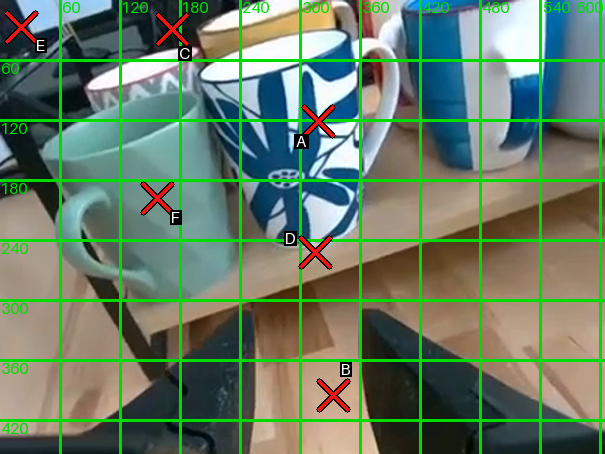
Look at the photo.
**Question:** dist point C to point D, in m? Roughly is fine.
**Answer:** about 0.27 metres

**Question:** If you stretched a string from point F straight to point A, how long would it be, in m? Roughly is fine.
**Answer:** about 0.09 metres

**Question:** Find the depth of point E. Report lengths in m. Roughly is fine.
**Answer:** about 2.87 metres

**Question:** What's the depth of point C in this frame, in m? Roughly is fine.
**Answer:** about 0.45 metres

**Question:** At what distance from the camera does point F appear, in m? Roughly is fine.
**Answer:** about 0.25 metres

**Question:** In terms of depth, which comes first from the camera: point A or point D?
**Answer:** point A

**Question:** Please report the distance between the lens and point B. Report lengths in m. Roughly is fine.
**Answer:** about 0.27 metres

